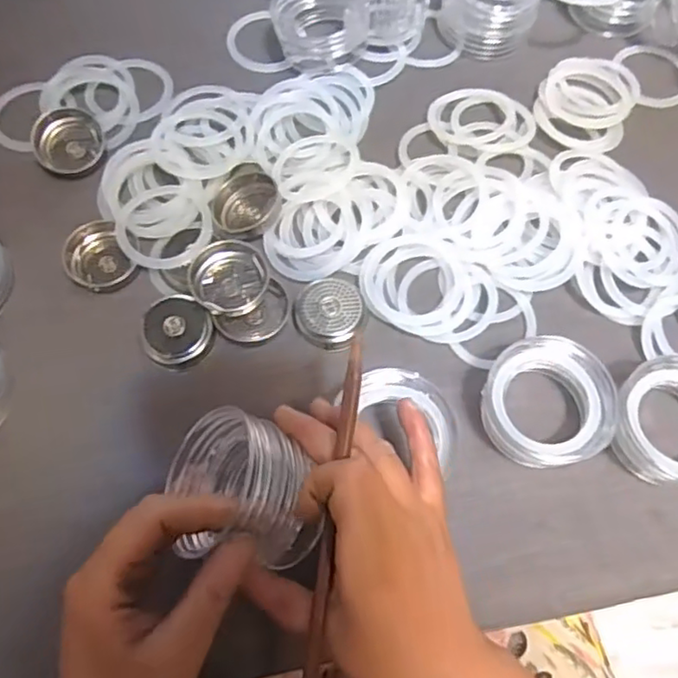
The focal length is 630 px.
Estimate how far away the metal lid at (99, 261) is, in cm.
38.2
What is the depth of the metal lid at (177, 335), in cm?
37.0
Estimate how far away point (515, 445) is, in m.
0.336
